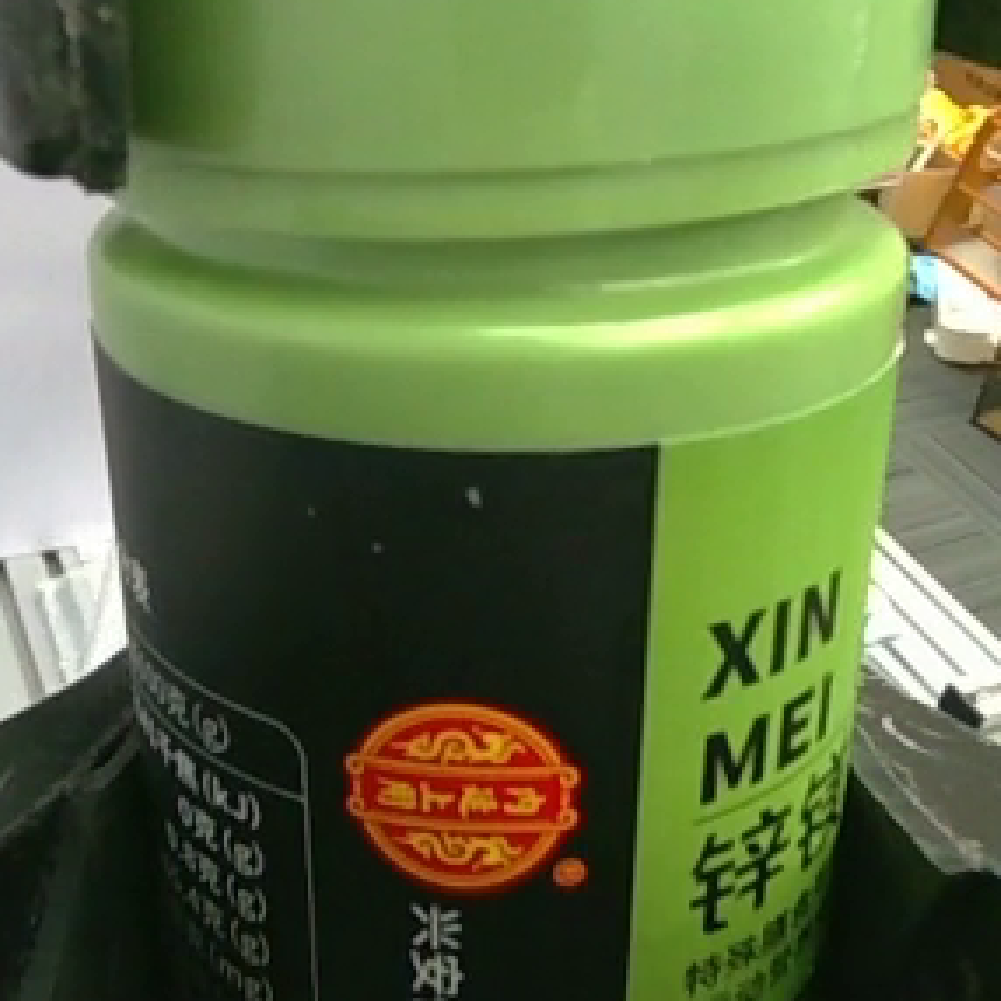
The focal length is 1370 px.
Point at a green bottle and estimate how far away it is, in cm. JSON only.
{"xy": [498, 285], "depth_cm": 6.6}
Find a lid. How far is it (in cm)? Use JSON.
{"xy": [593, 5], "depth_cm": 5.9}
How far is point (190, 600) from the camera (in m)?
0.08
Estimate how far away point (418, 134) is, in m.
0.06
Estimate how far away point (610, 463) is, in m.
0.07
